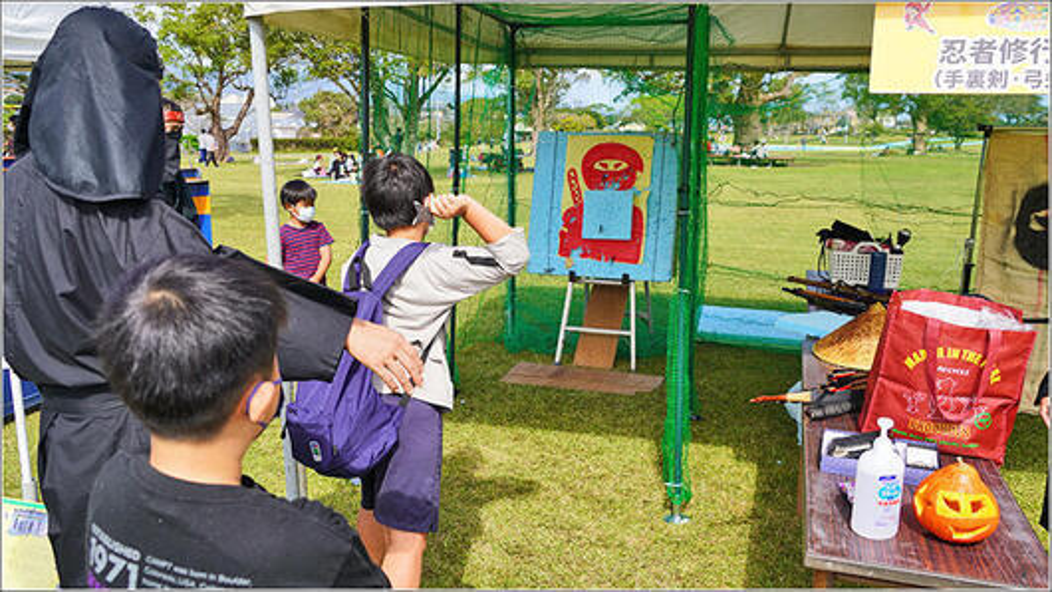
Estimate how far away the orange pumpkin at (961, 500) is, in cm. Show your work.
Edge pixels: (934, 471), (981, 541)
True size ≈ 21.0 cm
Size in the image = sqrt((981 - 934)^2 + (541 - 471)^2) = 84 px
Focal length ≈ 770 px
Distance from the camera = focal length * true size / size in the image = 770 * 21.0 / 84 = 192.5 cm
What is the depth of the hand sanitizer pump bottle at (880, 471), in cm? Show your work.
Edge pixels: (885, 416), (872, 540)
True size ≈ 31.1 cm
Size in the image = sqrt((885 - 872)^2 + (540 - 416)^2) = 125 px
Distance from the camera = focal length * true size / size in the image = 770 * 31.1 / 125 = 191.6 cm
